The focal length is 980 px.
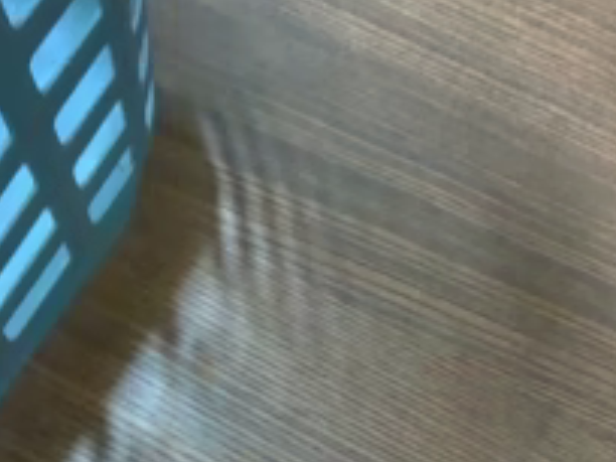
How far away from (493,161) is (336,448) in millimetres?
113

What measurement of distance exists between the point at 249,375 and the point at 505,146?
0.118 metres

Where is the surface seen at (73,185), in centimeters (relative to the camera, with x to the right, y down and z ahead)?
(-5.4, -1.0, 25.3)

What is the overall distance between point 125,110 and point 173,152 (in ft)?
0.255

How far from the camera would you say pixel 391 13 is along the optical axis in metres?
0.365

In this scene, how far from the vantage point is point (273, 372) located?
0.309 m

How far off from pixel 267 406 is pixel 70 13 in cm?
13.6

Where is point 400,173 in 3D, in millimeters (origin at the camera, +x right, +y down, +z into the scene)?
(32, -19, 337)

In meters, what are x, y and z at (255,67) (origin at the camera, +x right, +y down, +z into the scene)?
(-0.016, -0.056, 0.357)

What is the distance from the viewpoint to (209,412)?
30.5cm

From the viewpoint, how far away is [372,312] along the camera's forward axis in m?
0.316

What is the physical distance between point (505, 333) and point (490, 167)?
6.1 centimetres

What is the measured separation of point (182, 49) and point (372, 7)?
68mm

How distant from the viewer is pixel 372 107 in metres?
0.348

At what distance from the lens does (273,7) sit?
36.8cm

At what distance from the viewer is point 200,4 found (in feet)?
1.211

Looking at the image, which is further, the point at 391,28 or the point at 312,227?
the point at 391,28

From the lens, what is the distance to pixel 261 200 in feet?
1.098

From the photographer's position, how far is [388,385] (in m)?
0.306
